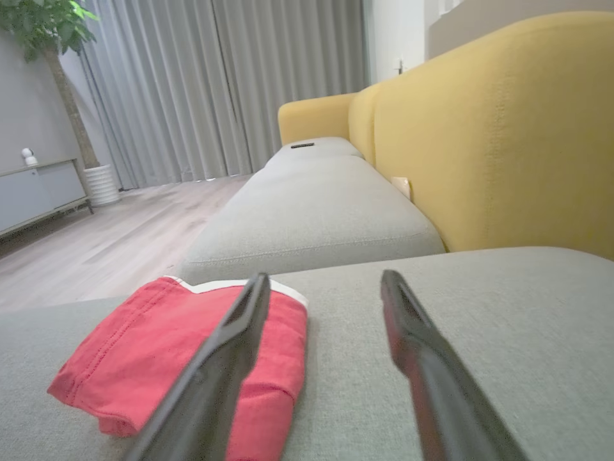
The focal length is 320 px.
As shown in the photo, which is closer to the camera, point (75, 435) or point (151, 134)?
point (75, 435)

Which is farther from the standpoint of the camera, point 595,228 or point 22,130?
point 22,130

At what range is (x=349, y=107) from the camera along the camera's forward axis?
2633mm

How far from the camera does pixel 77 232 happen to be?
2303mm

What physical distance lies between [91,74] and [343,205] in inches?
153.54

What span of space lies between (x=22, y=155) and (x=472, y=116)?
3.351 metres

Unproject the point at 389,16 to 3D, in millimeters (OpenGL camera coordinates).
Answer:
(570, 1481, -2255)

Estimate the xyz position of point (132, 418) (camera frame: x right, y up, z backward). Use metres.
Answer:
(-0.102, -0.109, -0.176)

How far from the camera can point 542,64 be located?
44.7cm

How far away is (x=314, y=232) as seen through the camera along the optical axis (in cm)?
64.6

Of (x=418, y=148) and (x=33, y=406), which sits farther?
(x=418, y=148)

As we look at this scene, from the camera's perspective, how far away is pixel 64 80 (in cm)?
291.2

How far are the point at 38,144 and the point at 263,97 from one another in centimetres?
209.5

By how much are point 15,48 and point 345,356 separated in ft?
12.291

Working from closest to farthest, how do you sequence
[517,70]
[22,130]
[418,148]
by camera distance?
[517,70]
[418,148]
[22,130]

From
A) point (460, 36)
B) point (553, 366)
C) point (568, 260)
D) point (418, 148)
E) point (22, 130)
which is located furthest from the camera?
point (22, 130)

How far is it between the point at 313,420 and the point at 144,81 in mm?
4054

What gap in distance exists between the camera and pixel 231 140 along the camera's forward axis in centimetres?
366.4

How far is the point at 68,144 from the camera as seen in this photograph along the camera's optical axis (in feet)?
10.235

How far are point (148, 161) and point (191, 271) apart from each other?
358.4cm

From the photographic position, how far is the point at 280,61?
11.142ft

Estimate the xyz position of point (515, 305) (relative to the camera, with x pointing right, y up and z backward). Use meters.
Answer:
(0.204, -0.073, -0.294)

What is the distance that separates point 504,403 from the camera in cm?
19.7
